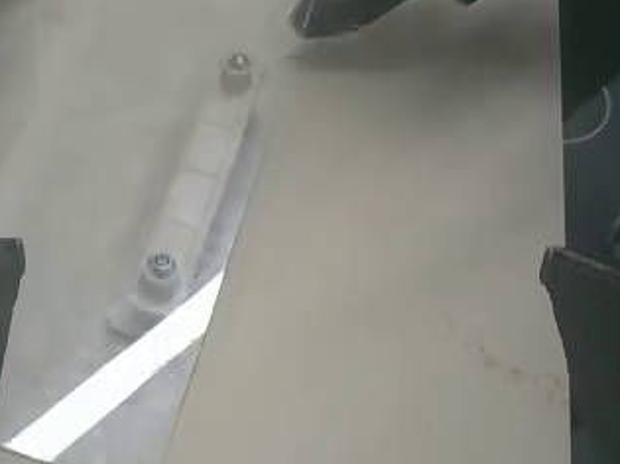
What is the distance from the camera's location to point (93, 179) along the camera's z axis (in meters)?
0.279

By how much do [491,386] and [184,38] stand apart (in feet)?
0.606

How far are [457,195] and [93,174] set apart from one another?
140mm

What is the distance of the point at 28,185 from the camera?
0.271 m

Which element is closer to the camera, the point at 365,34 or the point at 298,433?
the point at 298,433

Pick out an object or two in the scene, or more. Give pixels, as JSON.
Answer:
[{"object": "glass door", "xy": [136, 197]}]

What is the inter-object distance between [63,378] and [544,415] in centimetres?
15.8

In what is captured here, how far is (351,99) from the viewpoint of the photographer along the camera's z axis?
1.064 ft

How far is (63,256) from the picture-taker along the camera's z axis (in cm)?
26.0

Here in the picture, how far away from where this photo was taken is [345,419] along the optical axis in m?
0.252

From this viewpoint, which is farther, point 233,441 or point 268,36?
point 268,36

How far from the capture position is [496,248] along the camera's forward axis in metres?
0.301

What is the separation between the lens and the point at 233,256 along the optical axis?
27.4 centimetres

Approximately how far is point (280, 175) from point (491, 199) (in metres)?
0.084

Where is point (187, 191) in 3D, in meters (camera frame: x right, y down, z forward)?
(-0.045, -0.015, 0.285)

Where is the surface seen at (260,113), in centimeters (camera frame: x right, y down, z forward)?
(-2.0, -4.8, 31.1)

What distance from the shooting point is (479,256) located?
297 millimetres
